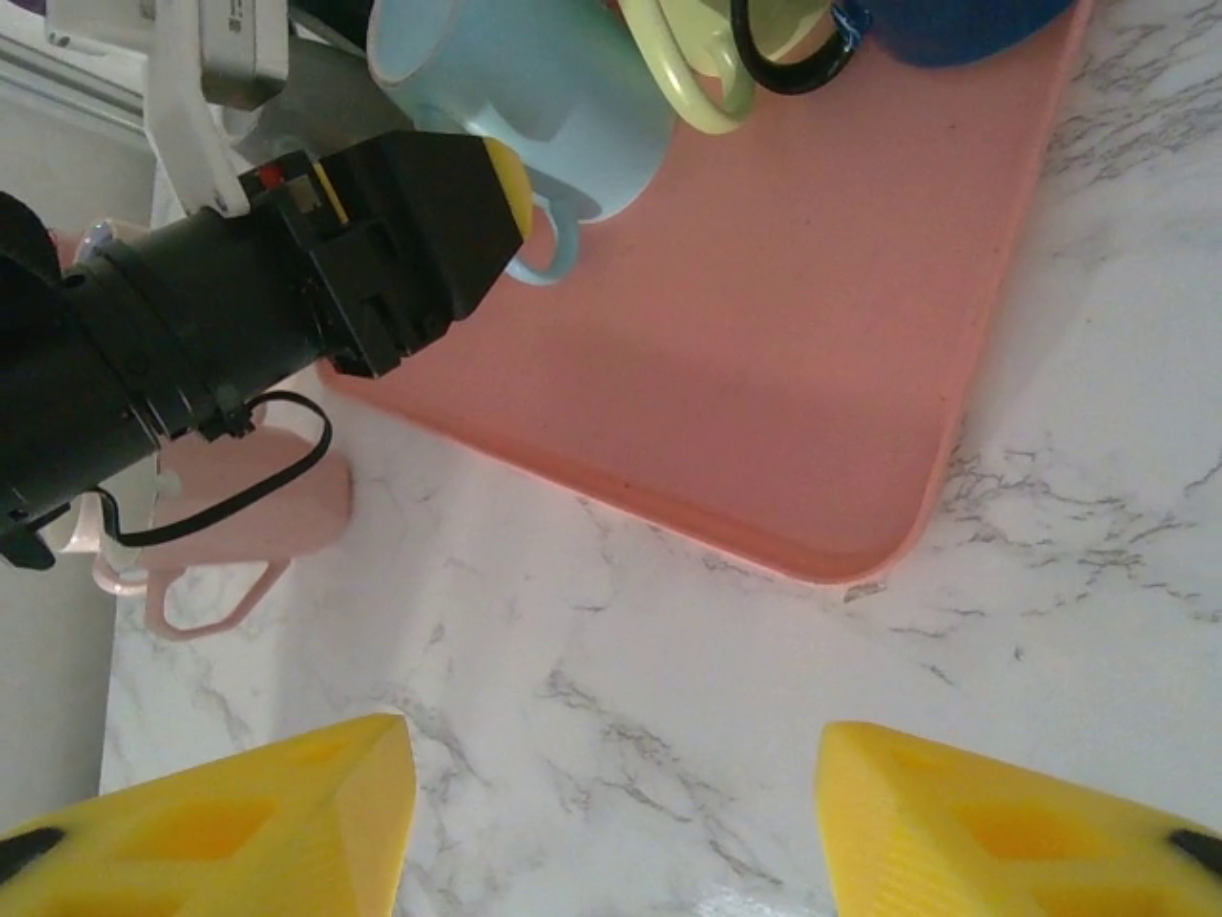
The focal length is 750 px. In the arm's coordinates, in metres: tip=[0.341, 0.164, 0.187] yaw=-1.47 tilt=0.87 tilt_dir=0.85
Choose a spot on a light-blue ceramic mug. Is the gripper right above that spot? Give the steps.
Light-blue ceramic mug: at (548, 77)
Spot straight below the gripper: (979, 660)
Error right in the image ≈ -0.111 m
Error up in the image ≈ 0.203 m
Image right, in the arm's axes = (cos(yaw), sin(yaw)) = (cos(-1.47), sin(-1.47)) = (0.101, -0.995)
Image up, in the arm's axes = (-sin(yaw), cos(yaw)) = (0.995, 0.101)
Move = error right · image right + error up · image up = -0.111 · (0.101, -0.995) + 0.203 · (0.995, 0.101) = (0.191, 0.131) m
Target = tip + move = (0.341, 0.164) + (0.191, 0.131) = (0.532, 0.295) m
Length of the move = √(0.191² + 0.131²) = 0.232 m
Lined up (within 0.02 m)? 0.232 ≥ 0.02, so no
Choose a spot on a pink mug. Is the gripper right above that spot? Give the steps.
Pink mug: at (294, 520)
Spot straight below the gripper: (979, 660)
Error right in the image ≈ -0.337 m
Error up in the image ≈ 0.058 m
Image right, in the arm's axes = (cos(yaw), sin(yaw)) = (cos(-1.47), sin(-1.47)) = (0.101, -0.995)
Image up, in the arm's axes = (-sin(yaw), cos(yaw)) = (0.995, 0.101)
Move = error right · image right + error up · image up = -0.337 · (0.101, -0.995) + 0.058 · (0.995, 0.101) = (0.024, 0.341) m
Target = tip + move = (0.341, 0.164) + (0.024, 0.341) = (0.365, 0.505) m
Length of the move = √(0.024² + 0.341²) = 0.342 m
Lined up (within 0.02 m)? 0.342 ≥ 0.02, so no
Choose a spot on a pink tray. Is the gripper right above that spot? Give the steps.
Pink tray: at (749, 367)
Spot straight below the gripper: (979, 660)
Error right in the image ≈ -0.072 m
Error up in the image ≈ 0.103 m
Image right, in the arm's axes = (cos(yaw), sin(yaw)) = (cos(-1.47), sin(-1.47)) = (0.101, -0.995)
Image up, in the arm's axes = (-sin(yaw), cos(yaw)) = (0.995, 0.101)
Move = error right · image right + error up · image up = -0.072 · (0.101, -0.995) + 0.103 · (0.995, 0.101) = (0.095, 0.082) m
Target = tip + move = (0.341, 0.164) + (0.095, 0.082) = (0.436, 0.246) m
Length of the move = √(0.095² + 0.082²) = 0.125 m
Lined up (within 0.02 m)? 0.125 ≥ 0.02, so no
